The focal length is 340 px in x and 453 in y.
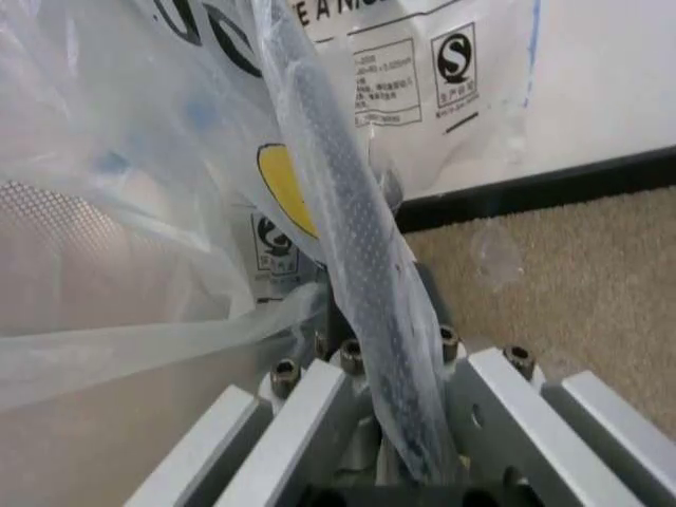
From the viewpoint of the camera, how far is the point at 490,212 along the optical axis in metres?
0.533

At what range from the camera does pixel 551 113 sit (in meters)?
0.429

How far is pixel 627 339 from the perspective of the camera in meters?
0.400

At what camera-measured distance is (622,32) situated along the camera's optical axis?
1.187 ft

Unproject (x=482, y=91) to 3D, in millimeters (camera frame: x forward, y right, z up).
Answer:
(368, 159, 133)

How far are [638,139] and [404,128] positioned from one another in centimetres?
30.6

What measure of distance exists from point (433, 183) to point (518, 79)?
0.419ft

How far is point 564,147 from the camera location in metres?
0.454

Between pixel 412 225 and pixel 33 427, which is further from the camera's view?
pixel 412 225

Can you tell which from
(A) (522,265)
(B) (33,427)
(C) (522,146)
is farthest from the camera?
(A) (522,265)

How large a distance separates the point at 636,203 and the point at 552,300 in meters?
0.158

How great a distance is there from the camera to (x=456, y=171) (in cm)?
50.4

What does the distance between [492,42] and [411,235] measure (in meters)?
0.278

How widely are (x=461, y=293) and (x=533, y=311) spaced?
0.095 metres

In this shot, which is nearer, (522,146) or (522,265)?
(522,146)

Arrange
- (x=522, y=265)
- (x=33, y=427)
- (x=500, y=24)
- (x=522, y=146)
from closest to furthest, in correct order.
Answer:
(x=33, y=427)
(x=500, y=24)
(x=522, y=146)
(x=522, y=265)

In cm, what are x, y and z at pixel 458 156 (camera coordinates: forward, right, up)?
(41.6, 15.1, 9.0)

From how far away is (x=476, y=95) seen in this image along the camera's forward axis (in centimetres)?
37.1

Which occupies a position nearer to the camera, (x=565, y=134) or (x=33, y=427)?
(x=33, y=427)

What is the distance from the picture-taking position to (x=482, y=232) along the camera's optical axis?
0.531m

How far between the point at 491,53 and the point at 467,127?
0.063m

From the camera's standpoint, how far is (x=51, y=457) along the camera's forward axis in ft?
0.653

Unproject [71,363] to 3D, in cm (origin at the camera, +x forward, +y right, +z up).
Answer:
(21.4, -16.6, -5.1)
